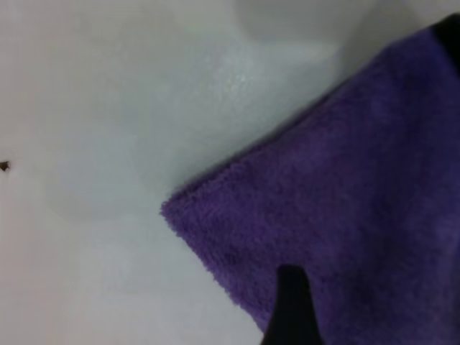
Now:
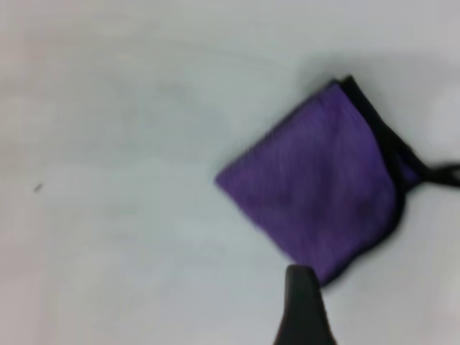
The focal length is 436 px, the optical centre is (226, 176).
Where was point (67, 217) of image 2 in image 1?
[65, 223]
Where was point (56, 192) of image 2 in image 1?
[48, 176]
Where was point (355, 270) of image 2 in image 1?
out of view
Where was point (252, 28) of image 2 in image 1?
out of view
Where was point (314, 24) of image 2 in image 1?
out of view
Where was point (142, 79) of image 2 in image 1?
out of view
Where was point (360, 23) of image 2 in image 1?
out of view
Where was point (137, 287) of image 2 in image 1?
out of view
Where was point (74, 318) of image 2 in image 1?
out of view
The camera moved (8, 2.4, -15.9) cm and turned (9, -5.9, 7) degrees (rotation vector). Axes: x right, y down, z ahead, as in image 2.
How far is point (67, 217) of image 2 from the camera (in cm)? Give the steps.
Same point in image 1: (65, 223)
Lens distortion: small
Corrected for the turn = (65, 223) rotated by (-9, 5.9, -7) degrees = (121, 308)
Shift in y = 308 - 217 = 91 px
Pixels from centre = 308 - 176 = 132 px
Depth = (focal length * move down - pixels from centre * move ahead) / shift = (436 * 2.4 - 132 * (-15.9)) / 91 = (1046.4 - (-2098.8)) / 91 = 3145.2 / 91 = 34.6 cm
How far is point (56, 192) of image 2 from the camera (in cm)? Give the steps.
Same point in image 1: (48, 176)
Lens distortion: small
Corrected for the turn = (48, 176) rotated by (-9, 5.9, -7) degrees = (101, 262)
Shift in y = 262 - 192 = 70 px
Pixels from centre = 262 - 176 = 86 px
Depth = (focal length * move down - pixels from centre * move ahead) / shift = (436 * 2.4 - 86 * (-15.9)) / 70 = (1046.4 - (-1367.4)) / 70 = 2413.8 / 70 = 34.5 cm
